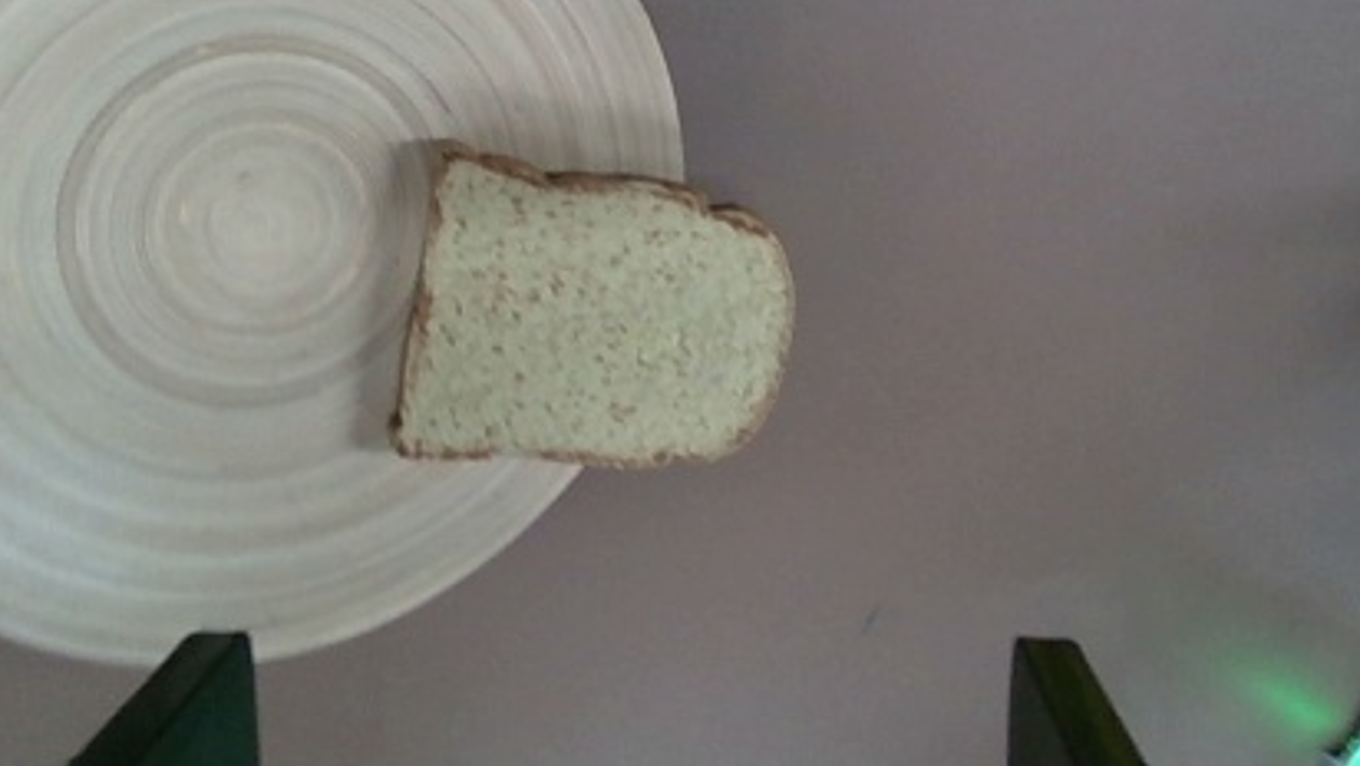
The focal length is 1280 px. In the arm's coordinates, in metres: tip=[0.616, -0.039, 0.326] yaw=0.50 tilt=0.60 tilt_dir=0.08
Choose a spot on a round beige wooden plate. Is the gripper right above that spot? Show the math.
Round beige wooden plate: at (77, 189)
Spot straight below the gripper: (159, 166)
Error right in the image ≈ -0.026 m
Error up in the image ≈ -0.003 m
Image right, in the arm's axes = (cos(yaw), sin(yaw)) = (cos(0.50), sin(0.50)) = (0.878, 0.479)
Image up, in the arm's axes = (-sin(yaw), cos(yaw)) = (-0.479, 0.878)
Move = error right × image right + error up × image up = -0.026 × (0.878, 0.479) + (-0.003) × (-0.479, 0.878) = (-0.021, -0.015) m
Goal = tip + move = (0.616, -0.039) + (-0.021, -0.015) = (0.595, -0.054) m
Distance to move = √((-0.021)² + (-0.015)²) = 0.026 m
Lined up (within 0.02 m)? 0.026 ≥ 0.02, so no
